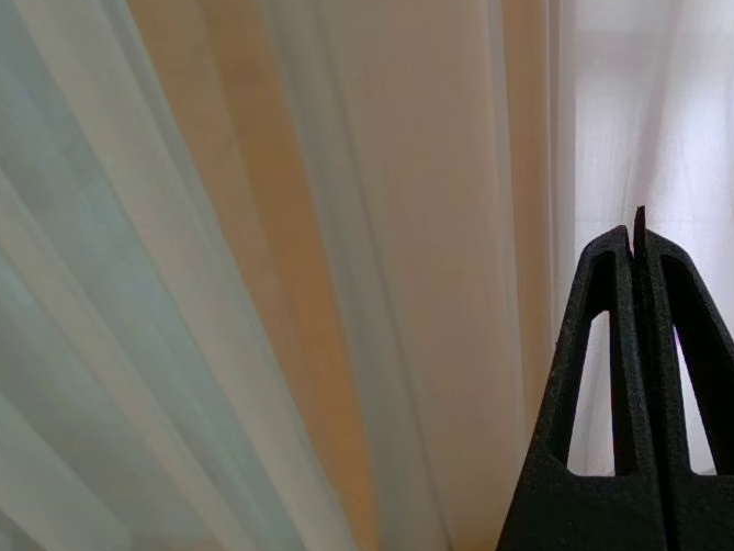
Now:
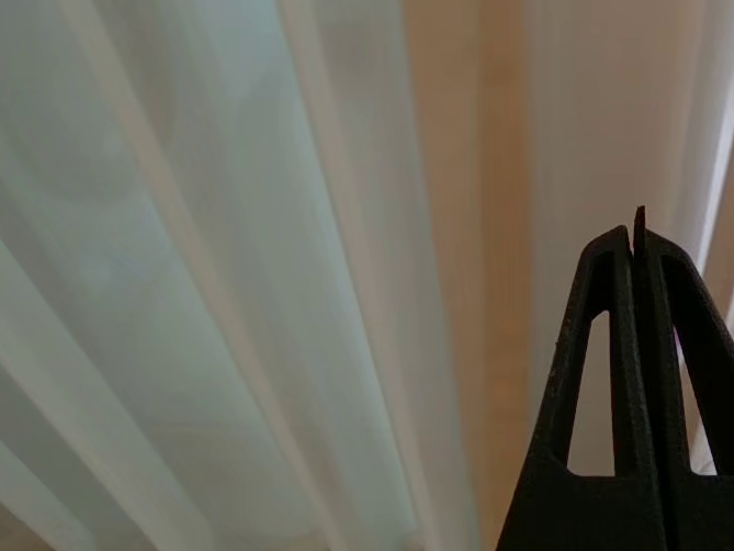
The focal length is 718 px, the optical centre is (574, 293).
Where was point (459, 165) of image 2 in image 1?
[228, 166]
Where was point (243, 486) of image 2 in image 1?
[141, 487]
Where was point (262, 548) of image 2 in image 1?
[169, 548]
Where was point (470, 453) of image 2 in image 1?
[315, 451]
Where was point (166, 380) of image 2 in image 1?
[47, 382]
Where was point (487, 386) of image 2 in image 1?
[313, 385]
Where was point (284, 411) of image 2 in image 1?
[140, 411]
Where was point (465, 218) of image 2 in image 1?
[248, 219]
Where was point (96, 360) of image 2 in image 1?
out of view
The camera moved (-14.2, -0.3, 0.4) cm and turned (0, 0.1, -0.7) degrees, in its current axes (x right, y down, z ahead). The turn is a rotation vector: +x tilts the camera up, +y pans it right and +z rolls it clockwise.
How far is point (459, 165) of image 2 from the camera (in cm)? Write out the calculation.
In image 1: (228, 166)
Lens distortion: small
Without the rotation = (228, 166) rotated by (0, -0.1, 0.7) degrees = (228, 162)
Shift in x = 228 − 459 = -231 px
Pixels from centre = 228 − 574 = -346 px
Depth = (focal length × move right − pixels from centre × move ahead) / shift = (718 × (-14.2) − (-346) × 0.4) / (-231) = (-10195.6 − (-138.4)) / (-231) = -10057.2 / (-231) = 43.5 cm
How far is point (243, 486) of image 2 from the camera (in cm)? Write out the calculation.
In image 1: (141, 487)
Lens distortion: small
Without the rotation = (141, 487) rotated by (0, -0.1, 0.7) degrees = (137, 482)
Shift in x = 137 − 243 = -106 px
Pixels from centre = 137 − 574 = -437 px
Depth = (focal length × move right − pixels from centre × move ahead) / shift = (718 × (-14.2) − (-437) × 0.4) / (-106) = (-10195.6 − (-174.8)) / (-106) = -10020.8 / (-106) = 94.5 cm
